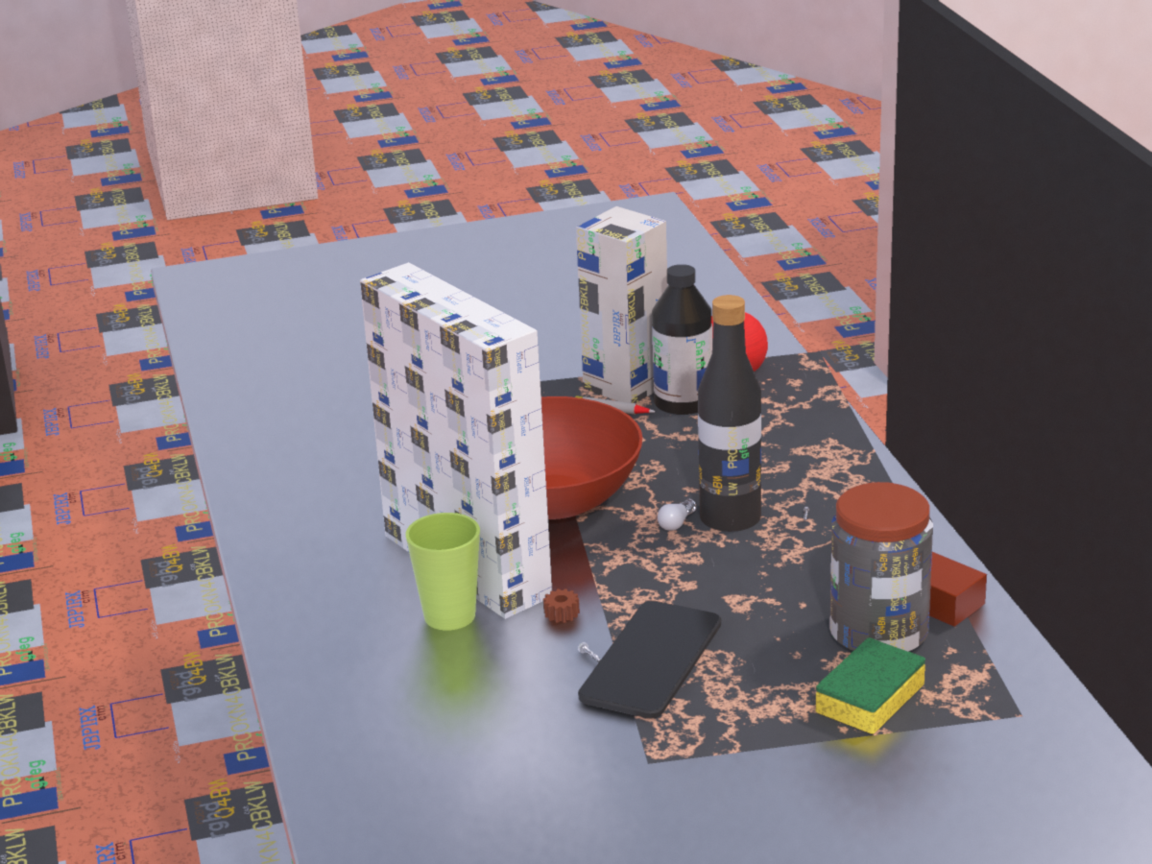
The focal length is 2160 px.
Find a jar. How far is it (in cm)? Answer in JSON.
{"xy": [881, 565], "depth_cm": 184.1}
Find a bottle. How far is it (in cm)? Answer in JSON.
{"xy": [730, 425], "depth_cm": 203.0}
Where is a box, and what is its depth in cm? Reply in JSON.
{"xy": [460, 425], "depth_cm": 191.6}
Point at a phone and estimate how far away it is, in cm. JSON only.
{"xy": [650, 660], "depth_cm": 189.1}
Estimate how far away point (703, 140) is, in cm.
509.8
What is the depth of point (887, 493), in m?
1.877
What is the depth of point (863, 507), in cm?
185.9
